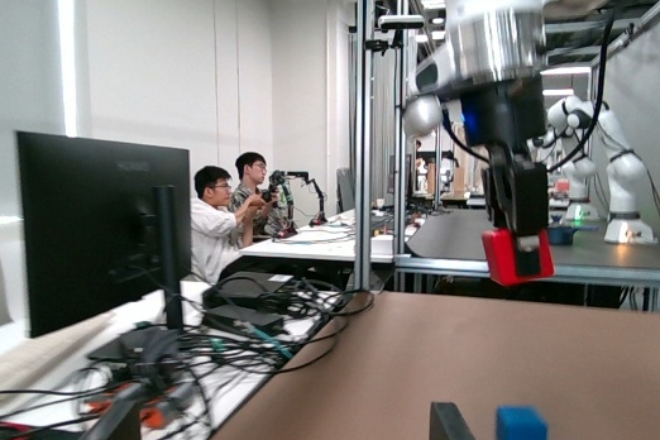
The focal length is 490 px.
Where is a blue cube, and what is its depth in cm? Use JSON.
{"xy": [522, 431], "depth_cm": 61.4}
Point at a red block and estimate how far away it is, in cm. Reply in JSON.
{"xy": [500, 254], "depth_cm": 46.2}
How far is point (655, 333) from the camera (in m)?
1.075
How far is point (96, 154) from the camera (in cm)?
87.1
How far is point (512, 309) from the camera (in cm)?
126.2
